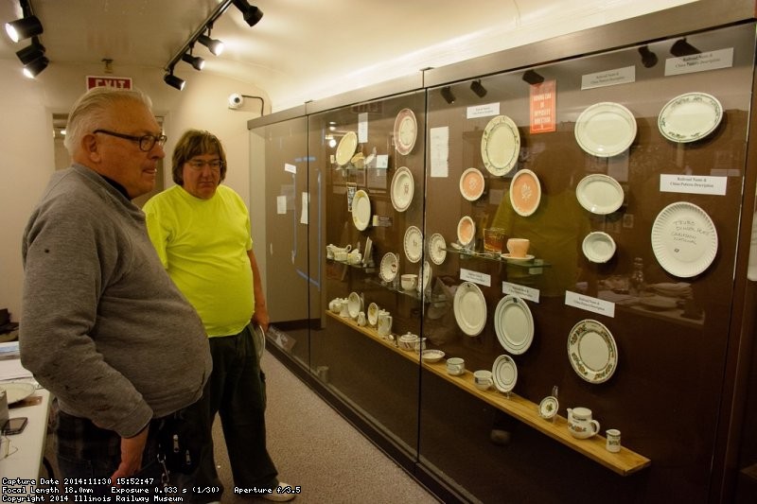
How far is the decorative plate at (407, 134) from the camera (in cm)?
277.9
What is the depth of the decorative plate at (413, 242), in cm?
285.7
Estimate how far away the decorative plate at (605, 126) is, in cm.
178.9
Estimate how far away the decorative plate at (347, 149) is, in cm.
336.5
